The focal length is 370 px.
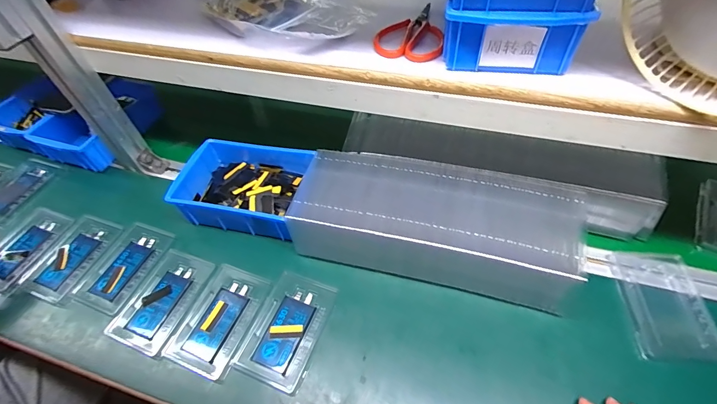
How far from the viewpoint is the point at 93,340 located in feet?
1.491

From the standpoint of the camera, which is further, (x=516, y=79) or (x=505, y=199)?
(x=505, y=199)

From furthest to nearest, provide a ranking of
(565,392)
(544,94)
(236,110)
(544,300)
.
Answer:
(236,110), (544,300), (565,392), (544,94)

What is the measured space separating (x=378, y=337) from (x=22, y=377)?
2.013 feet

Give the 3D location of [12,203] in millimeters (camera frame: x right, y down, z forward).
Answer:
(-552, 2, 584)

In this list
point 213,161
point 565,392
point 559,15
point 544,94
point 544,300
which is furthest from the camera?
point 213,161

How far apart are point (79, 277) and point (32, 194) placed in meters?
0.207

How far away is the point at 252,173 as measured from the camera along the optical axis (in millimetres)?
595

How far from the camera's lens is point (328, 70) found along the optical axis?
0.414 m

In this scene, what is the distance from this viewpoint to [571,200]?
444mm

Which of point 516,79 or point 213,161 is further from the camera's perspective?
point 213,161

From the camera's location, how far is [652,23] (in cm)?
33.5

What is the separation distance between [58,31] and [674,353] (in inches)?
33.18

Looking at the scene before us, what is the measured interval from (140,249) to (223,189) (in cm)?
14.3

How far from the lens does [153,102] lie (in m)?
0.703

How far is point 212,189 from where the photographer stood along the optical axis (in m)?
0.566

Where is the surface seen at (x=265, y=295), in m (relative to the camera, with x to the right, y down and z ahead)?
(-0.120, 0.121, 0.472)

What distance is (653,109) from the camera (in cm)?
33.6

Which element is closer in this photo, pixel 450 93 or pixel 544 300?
pixel 450 93

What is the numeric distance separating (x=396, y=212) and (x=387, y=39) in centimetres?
20.4

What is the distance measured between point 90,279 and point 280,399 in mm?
330

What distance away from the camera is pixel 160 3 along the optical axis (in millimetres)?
562

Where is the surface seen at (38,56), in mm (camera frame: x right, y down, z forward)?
(-416, -189, 475)
